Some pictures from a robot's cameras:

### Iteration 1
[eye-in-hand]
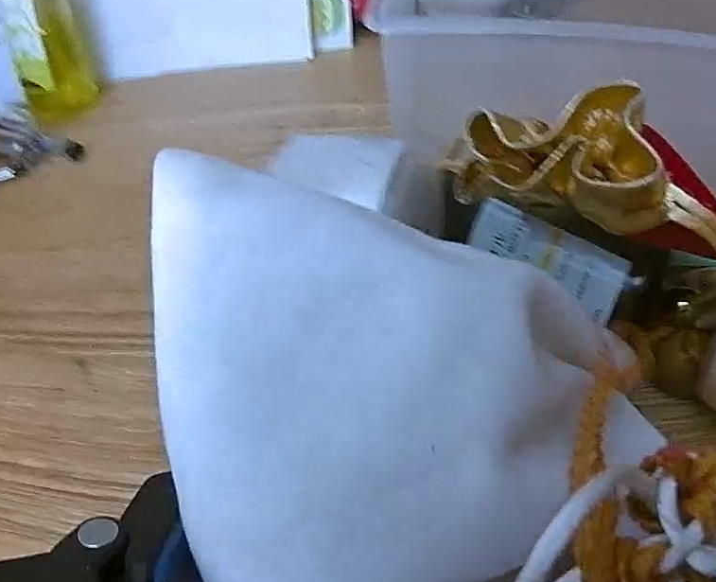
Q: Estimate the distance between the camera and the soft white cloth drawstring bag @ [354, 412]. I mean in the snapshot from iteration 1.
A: 8.1 centimetres
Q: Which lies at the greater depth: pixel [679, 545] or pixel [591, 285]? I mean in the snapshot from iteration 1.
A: Pixel [591, 285]

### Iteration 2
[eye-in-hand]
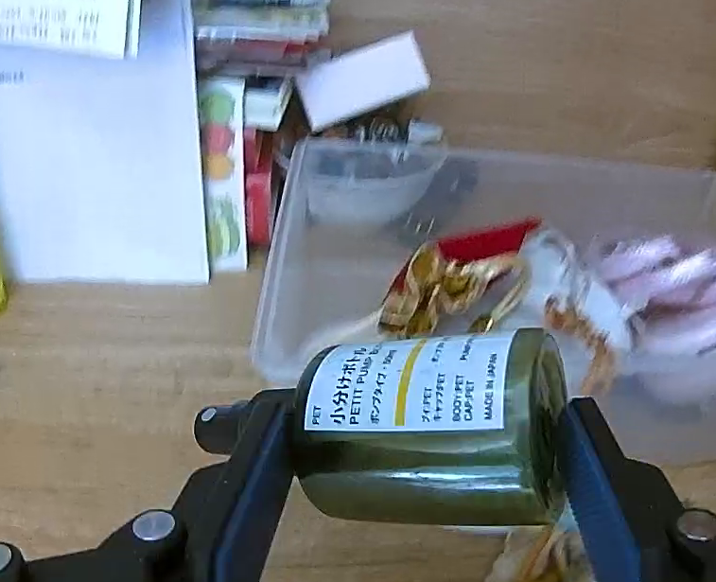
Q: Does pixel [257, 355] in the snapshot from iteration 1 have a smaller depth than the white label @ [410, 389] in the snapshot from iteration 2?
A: Yes
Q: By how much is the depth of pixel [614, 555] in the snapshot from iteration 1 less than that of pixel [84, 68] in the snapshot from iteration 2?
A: 16.7 centimetres
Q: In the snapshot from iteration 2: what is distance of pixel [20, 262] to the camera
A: 30.2 centimetres
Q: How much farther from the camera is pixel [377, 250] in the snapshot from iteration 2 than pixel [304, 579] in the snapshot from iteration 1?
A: 26.7 centimetres
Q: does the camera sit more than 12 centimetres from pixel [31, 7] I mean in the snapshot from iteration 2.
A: Yes
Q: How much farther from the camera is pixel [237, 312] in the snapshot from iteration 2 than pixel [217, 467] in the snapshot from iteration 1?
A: 22.1 centimetres
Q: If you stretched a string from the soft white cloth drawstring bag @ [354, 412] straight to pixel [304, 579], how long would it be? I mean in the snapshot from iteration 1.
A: 2.6 centimetres
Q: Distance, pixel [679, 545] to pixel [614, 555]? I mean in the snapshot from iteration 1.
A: 1.0 centimetres
